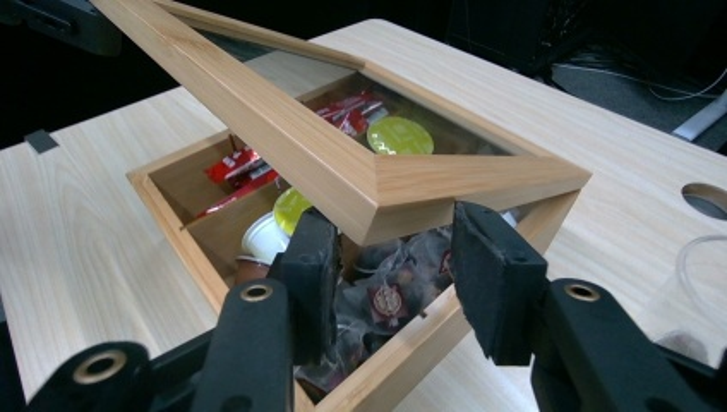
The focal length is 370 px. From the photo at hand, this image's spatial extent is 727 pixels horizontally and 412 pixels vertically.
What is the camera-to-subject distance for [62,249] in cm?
31.5

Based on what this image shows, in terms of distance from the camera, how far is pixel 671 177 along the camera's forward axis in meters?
0.369

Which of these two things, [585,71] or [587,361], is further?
[585,71]

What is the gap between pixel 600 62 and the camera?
185.3 centimetres

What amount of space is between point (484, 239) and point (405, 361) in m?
0.119

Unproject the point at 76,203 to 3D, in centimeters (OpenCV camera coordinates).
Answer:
(-27.3, -0.2, 35.3)

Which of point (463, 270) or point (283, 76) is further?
point (283, 76)

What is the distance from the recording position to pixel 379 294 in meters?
0.207

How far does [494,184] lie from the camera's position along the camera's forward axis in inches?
5.48

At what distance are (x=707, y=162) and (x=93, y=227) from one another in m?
0.607

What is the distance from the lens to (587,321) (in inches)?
2.28

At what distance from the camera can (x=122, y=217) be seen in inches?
13.41

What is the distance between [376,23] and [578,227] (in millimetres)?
491

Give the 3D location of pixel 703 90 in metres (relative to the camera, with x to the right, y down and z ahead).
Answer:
(1.410, -0.477, 1.532)

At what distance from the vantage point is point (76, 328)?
0.266m

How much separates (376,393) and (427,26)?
178.7cm

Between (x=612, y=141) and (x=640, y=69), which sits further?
(x=640, y=69)

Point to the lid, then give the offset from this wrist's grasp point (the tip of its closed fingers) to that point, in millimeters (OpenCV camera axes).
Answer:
[283, 136], offset (-30, -25, -14)
